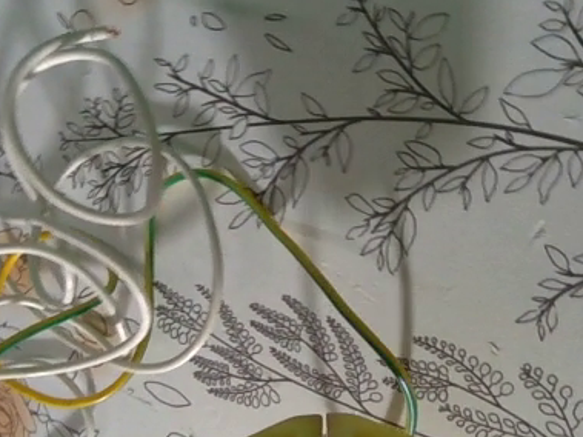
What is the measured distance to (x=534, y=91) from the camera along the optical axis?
0.304 ft

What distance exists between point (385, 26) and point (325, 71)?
0.50 inches

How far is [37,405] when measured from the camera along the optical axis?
0.143 meters

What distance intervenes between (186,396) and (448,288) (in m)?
0.060

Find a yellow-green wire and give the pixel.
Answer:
(282, 234)

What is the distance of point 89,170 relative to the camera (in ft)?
0.422

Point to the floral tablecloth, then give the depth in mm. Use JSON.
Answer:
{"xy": [559, 34], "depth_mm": 90}

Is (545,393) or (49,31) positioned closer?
(545,393)

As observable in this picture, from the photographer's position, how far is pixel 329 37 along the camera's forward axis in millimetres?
105

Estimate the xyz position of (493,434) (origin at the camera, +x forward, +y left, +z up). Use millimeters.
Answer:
(101, -35, -37)

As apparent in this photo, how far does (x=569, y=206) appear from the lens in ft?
0.303

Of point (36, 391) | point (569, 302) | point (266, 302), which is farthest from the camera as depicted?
point (36, 391)

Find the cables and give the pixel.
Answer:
(66, 296)

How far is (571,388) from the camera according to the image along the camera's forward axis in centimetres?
9.5

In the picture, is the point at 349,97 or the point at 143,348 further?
the point at 143,348

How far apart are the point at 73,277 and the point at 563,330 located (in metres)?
0.100

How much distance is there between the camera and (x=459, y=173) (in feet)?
0.323

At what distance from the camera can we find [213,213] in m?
0.118

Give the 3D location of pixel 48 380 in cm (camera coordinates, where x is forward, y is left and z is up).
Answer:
(14.0, 5.6, -3.7)

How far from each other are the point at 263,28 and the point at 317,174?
1.12 inches
